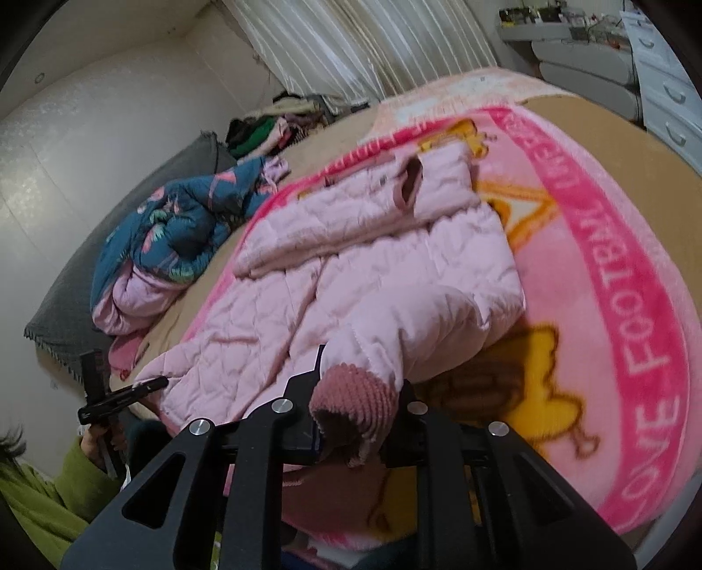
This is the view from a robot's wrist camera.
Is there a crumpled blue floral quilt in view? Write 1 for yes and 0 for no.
1

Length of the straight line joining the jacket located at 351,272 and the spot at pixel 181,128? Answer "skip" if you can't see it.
Best guess: 2581 millimetres.

